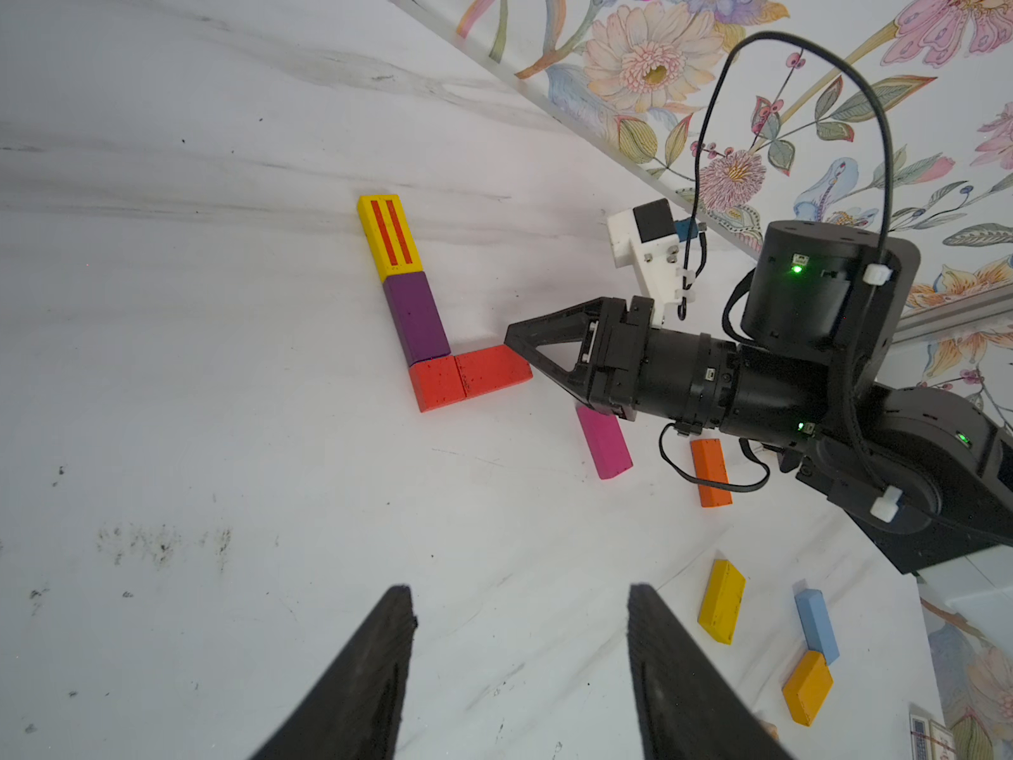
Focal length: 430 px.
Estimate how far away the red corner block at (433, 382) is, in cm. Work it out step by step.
Real size ≈ 3.3 cm
Edge pixels: (413, 389), (460, 375)
Size in the image = √((460 - 413)² + (389 - 375)²) = 49 px
Depth = focal length × real size / size in the image = 430 × 3.3 / 49 = 29.0 cm
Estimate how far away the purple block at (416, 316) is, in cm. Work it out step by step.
Real size ≈ 6.0 cm
Edge pixels: (402, 273), (430, 359)
Size in the image = √((430 - 402)² + (359 - 273)²) = 90 px
Depth = focal length × real size / size in the image = 430 × 6.0 / 90 = 28.7 cm
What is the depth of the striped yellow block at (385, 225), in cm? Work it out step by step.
Real size ≈ 5.6 cm
Edge pixels: (376, 196), (401, 273)
Size in the image = √((401 - 376)² + (273 - 196)²) = 81 px
Depth = focal length × real size / size in the image = 430 × 5.6 / 81 = 29.7 cm
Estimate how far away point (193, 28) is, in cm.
28.1
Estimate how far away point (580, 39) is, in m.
0.431
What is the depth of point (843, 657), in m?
0.467
